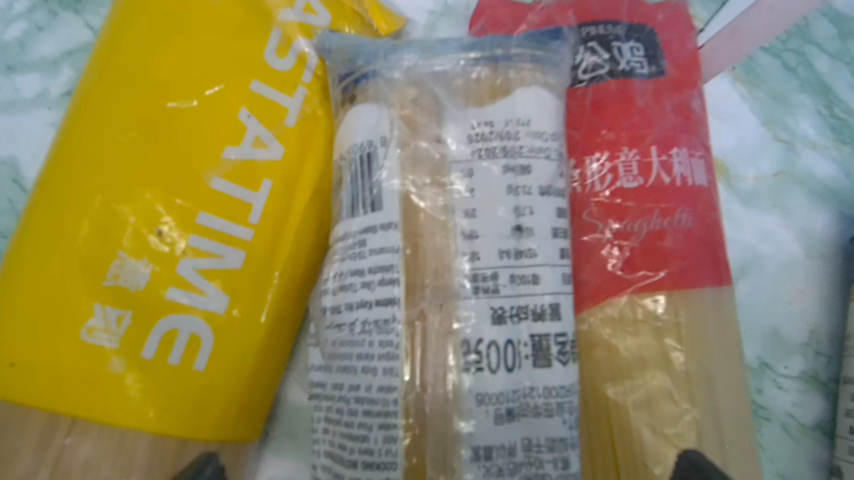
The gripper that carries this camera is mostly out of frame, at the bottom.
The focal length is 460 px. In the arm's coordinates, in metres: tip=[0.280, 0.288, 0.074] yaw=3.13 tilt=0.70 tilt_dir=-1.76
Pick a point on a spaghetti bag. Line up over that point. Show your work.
Spaghetti bag: at (444, 398)
Spot straight below the gripper: (433, 460)
Offset right in the picture ≈ 0.003 m
Offset up in the picture ≈ 0.013 m
Picture right, in the arm's axes = (cos(yaw), sin(yaw)) = (cos(3.13), sin(3.13)) = (-1.000, 0.012)
Picture up, in the arm's axes = (-sin(yaw), cos(yaw)) = (-0.012, -1.000)
Move = offset right × picture right + offset up × picture up = 0.003 × (-1.000, 0.012) + 0.013 × (-0.012, -1.000) = (-0.003, -0.013) m
Goal = tip + move = (0.280, 0.288) + (-0.003, -0.013) = (0.277, 0.275) m
Distance to move = √((-0.003)² + (-0.013)²) = 0.013 m
Already lined up (within 0.02 m)? 0.013 < 0.02, so yes
